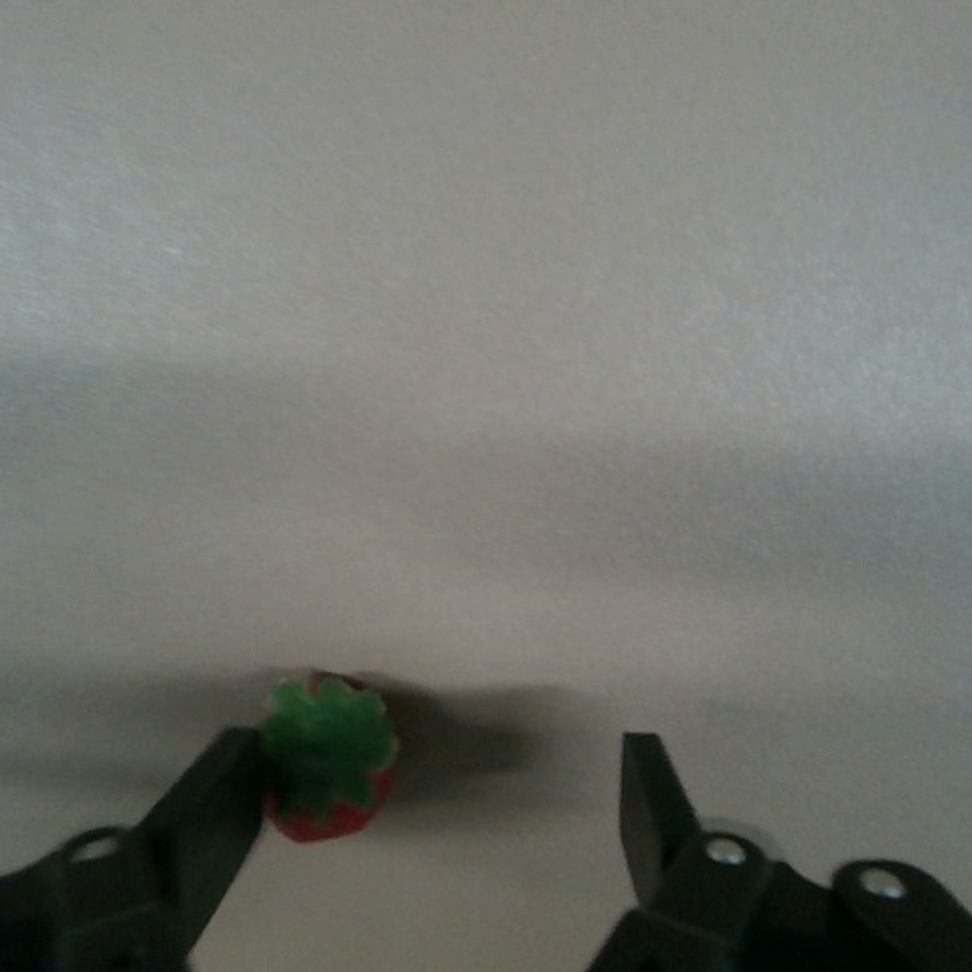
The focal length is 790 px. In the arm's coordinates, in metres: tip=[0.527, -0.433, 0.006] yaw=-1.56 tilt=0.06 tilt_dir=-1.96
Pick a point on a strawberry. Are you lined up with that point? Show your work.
Strawberry: pixel (327, 760)
Where the gripper would land: (443, 768)
Gap right in the picture ≈ -0.021 m
Gap up in the picture ≈ 0.013 m
Picture right, in the arm's axes = (cos(yaw), sin(yaw)) = (cos(-1.56), sin(-1.56)) = (0.011, -1.000)
Picture up, in the arm's axes = (-sin(yaw), cos(yaw)) = (1.000, 0.011)
Move = gap right × picture right + gap up × picture up = -0.021 × (0.011, -1.000) + 0.013 × (1.000, 0.011) = (0.013, 0.021) m
Goal = tip + move = (0.527, -0.433) + (0.013, 0.021) = (0.540, -0.412) m
Length of the move = √(0.013² + 0.021²) = 0.025 m
Lined up (within 0.02 m)? 0.025 ≥ 0.02, so no
